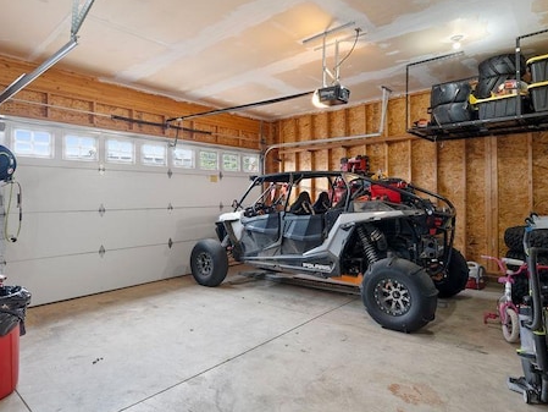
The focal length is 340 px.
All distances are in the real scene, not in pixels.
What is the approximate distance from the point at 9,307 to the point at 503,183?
622cm

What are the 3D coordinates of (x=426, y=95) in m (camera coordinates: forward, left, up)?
(5.92, -2.56, 1.86)

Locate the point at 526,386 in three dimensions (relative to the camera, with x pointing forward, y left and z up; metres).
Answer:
(2.39, -1.64, -1.18)

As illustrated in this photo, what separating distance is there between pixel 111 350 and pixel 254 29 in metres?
3.45

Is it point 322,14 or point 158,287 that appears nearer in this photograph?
point 322,14

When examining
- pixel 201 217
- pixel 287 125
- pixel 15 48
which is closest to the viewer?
pixel 15 48

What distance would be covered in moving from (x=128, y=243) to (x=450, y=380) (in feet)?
14.9

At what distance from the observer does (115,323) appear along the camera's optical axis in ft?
12.2

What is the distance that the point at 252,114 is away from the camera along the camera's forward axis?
741 centimetres

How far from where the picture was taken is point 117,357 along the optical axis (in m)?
2.90

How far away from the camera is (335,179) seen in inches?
225

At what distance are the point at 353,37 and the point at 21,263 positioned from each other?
15.9 ft

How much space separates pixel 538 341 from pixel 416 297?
3.72ft

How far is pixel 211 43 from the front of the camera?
391 cm

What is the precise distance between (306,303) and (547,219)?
128 inches

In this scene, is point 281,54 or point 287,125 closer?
point 281,54

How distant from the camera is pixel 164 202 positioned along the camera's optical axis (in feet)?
19.2

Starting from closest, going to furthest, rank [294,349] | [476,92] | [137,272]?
[294,349] < [476,92] < [137,272]

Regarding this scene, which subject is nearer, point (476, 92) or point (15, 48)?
point (15, 48)

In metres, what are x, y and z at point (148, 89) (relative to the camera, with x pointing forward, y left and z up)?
(5.51, 2.09, 1.92)

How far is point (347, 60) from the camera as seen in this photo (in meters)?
4.54

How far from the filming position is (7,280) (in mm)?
4114

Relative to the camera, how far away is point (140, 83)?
5239mm
